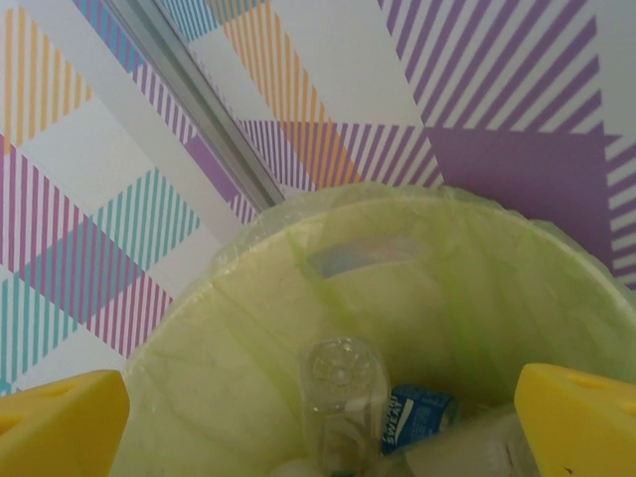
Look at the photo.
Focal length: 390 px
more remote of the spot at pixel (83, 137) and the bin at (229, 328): The spot at pixel (83, 137).
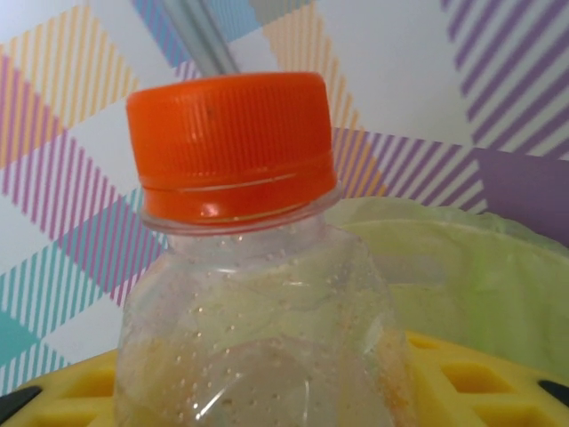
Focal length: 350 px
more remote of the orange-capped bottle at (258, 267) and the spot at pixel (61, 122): The spot at pixel (61, 122).
